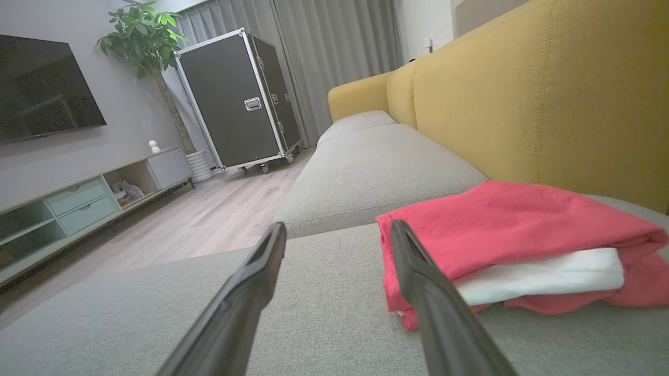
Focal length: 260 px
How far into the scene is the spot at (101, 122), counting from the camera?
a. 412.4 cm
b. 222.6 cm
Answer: b
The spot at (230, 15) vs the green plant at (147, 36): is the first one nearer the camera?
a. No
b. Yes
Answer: a
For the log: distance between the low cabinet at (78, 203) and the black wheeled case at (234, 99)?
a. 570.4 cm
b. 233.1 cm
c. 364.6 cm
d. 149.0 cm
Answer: d
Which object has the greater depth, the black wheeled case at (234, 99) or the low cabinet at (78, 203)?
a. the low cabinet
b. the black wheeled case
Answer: b
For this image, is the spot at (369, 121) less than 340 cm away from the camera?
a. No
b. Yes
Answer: b
